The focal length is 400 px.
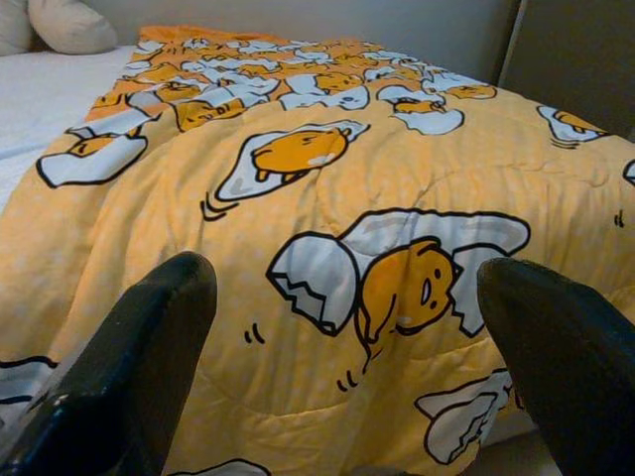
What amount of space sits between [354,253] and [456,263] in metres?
0.128

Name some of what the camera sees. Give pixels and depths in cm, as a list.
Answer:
- hanging blanket [327,279]: 43.3 cm

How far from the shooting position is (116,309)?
71mm

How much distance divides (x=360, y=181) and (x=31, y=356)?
381 millimetres

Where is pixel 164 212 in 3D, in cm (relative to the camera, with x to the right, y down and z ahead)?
(-16.0, -2.5, 42.1)

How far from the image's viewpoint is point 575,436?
7.1 centimetres

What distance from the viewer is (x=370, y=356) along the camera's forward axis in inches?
18.23

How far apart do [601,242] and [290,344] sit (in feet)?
1.434

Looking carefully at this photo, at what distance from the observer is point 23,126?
65.6 centimetres

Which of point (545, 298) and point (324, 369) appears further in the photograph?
point (324, 369)

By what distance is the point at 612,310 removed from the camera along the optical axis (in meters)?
0.071

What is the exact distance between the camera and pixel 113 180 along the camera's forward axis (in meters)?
0.452

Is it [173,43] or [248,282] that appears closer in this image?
[248,282]

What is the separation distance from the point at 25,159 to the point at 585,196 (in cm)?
75.6

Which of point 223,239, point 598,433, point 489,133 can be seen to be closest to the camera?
point 598,433

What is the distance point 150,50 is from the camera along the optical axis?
1.161 m

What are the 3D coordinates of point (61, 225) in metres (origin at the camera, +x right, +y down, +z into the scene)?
(-0.253, -0.011, 0.397)

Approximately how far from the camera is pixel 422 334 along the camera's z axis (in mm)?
483
